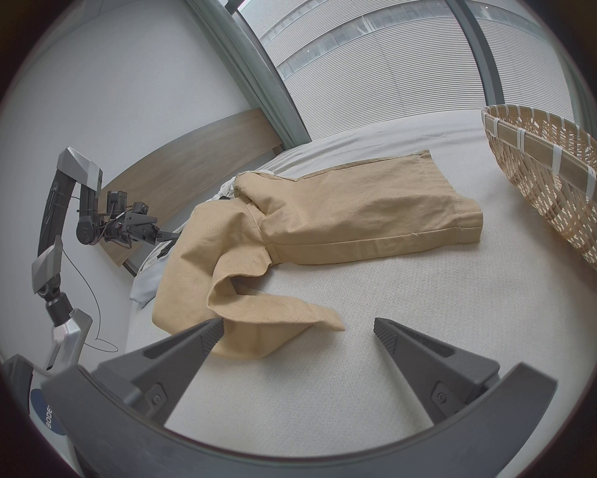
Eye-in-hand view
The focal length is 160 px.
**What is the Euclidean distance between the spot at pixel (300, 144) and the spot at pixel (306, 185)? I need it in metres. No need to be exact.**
1.12 m.

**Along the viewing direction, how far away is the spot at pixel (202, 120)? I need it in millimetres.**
888 mm.

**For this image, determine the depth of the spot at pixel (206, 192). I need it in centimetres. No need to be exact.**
92 cm.

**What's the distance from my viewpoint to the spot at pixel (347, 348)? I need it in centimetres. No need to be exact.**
9 cm.

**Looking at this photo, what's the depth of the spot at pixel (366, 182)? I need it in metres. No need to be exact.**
0.22 m.

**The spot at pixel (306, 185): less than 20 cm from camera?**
Nope.

